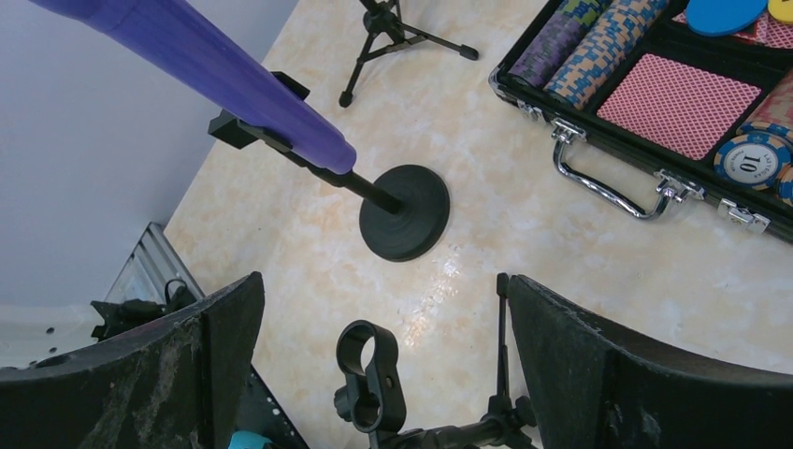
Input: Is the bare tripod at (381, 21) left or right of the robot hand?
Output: Left, that's it.
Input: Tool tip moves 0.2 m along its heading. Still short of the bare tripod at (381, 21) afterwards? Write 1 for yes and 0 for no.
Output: 1
